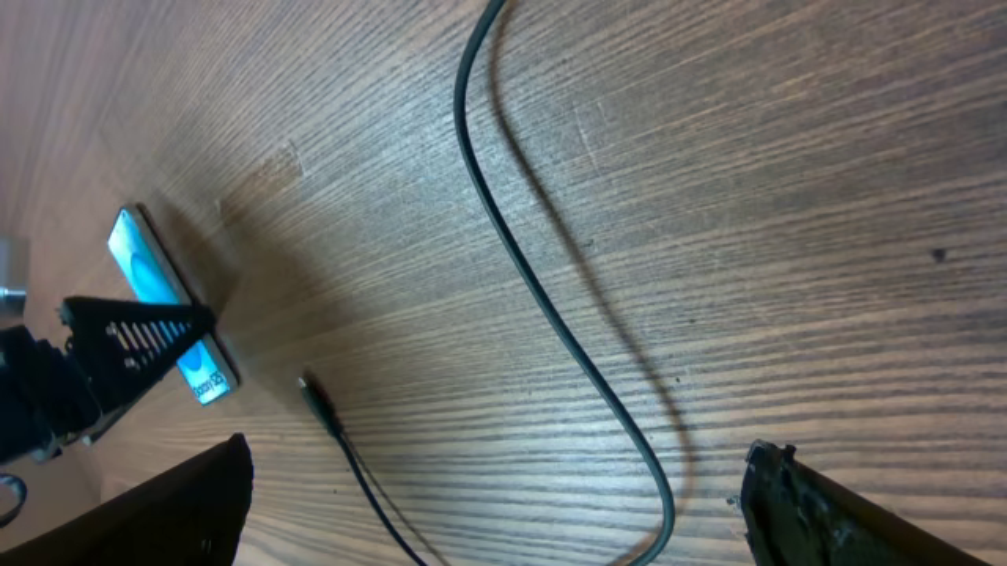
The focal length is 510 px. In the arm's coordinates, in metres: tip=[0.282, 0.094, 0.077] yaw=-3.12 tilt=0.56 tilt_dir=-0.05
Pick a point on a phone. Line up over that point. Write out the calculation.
Phone: at (134, 244)
Where the gripper would land: (645, 301)
Error right in the image ≈ -0.354 m
Error up in the image ≈ -0.044 m (as if seen from straight overhead; perspective puts the point's pixel above the landing spot)
Image right, in the arm's axes = (cos(yaw), sin(yaw)) = (cos(-3.12), sin(-3.12)) = (-1.000, -0.022)
Image up, in the arm's axes = (-sin(yaw), cos(yaw)) = (0.022, -1.000)
Move = error right × image right + error up × image up = -0.354 × (-1.000, -0.022) + (-0.044) × (0.022, -1.000) = (0.353, 0.052) m
Goal = tip + move = (0.282, 0.094) + (0.353, 0.052) = (0.635, 0.146) m
Length of the move = √(0.353² + 0.052²) = 0.357 m
Lined up already (within 0.02 m)? 0.357 ≥ 0.02, so no
